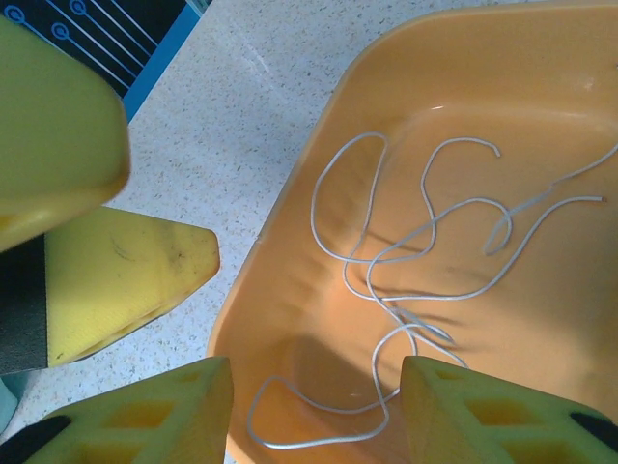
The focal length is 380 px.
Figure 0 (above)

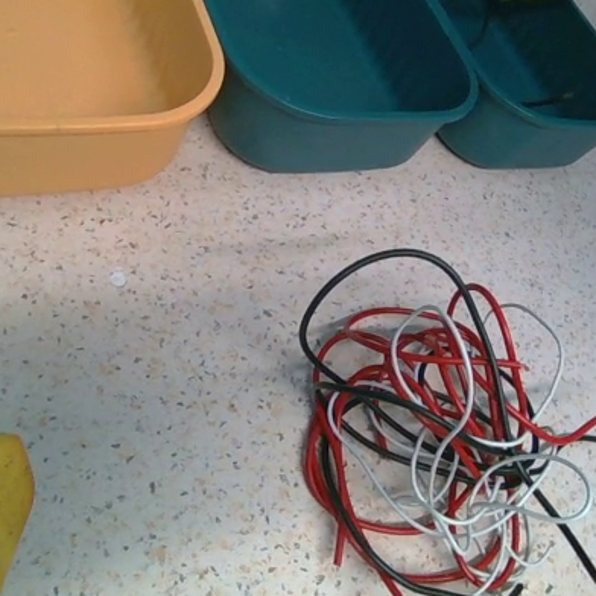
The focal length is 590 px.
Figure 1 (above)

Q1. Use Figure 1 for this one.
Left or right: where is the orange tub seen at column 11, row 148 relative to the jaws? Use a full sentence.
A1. The orange tub seen at column 11, row 148 is positioned to the gripper's left.

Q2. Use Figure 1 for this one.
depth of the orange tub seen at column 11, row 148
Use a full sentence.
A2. From the lens, the orange tub seen at column 11, row 148 is about 231mm away.

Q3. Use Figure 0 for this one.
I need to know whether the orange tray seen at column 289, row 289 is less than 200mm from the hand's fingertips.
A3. Yes

